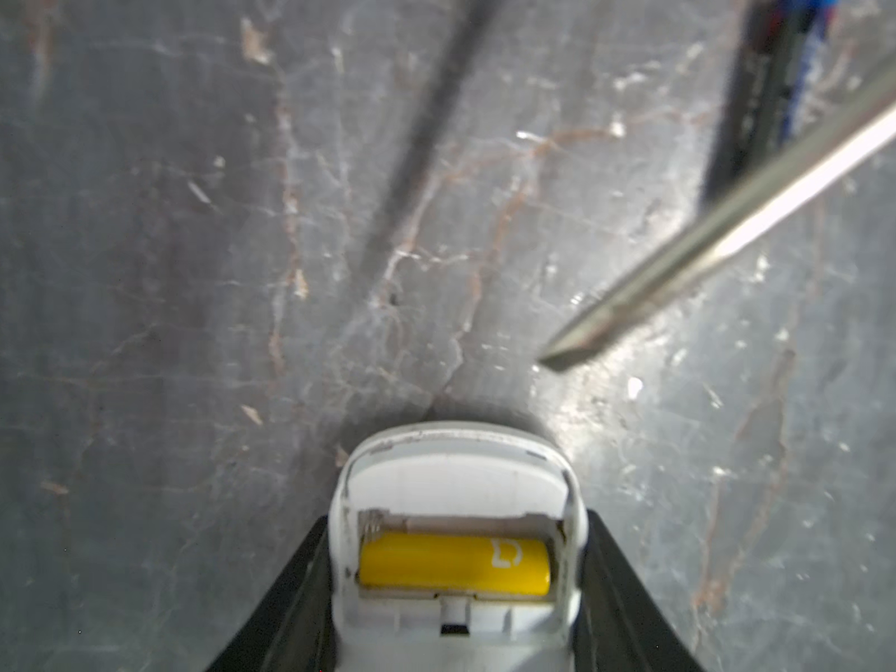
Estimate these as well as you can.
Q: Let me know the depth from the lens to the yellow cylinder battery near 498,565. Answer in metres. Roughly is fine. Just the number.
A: 0.08
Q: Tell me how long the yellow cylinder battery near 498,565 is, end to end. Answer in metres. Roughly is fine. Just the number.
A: 0.04
